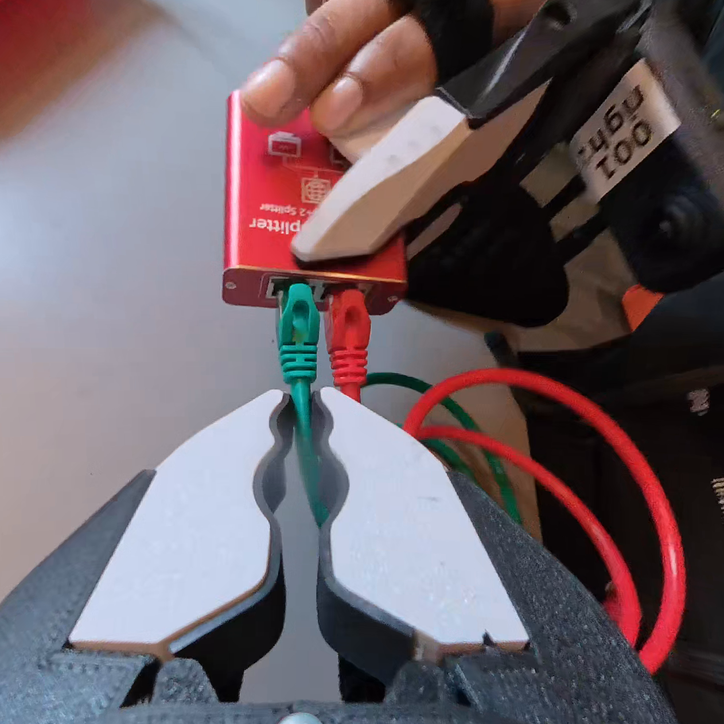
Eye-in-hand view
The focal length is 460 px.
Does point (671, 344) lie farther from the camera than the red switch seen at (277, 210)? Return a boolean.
True
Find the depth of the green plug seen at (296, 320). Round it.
14 cm
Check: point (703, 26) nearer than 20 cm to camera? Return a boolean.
False
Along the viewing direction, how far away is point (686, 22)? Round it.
34 cm
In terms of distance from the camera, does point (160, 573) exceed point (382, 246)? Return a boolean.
False
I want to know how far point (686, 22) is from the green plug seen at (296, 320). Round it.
34 cm
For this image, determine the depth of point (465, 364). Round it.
31 cm
